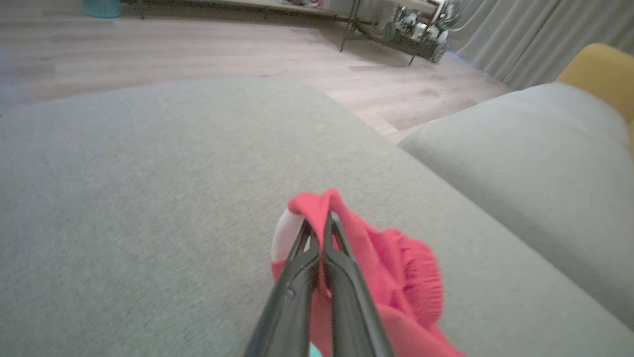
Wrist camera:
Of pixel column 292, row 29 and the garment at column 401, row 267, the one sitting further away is pixel column 292, row 29.
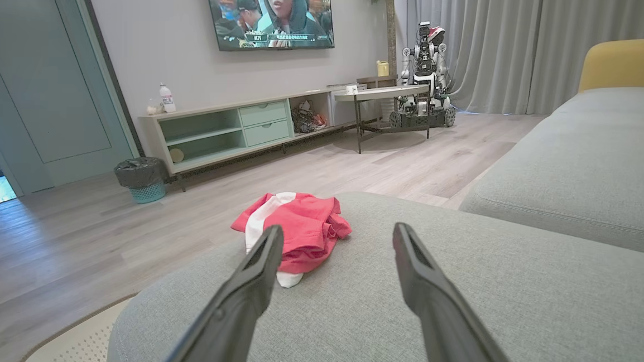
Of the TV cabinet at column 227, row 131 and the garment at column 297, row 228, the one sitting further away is the TV cabinet.
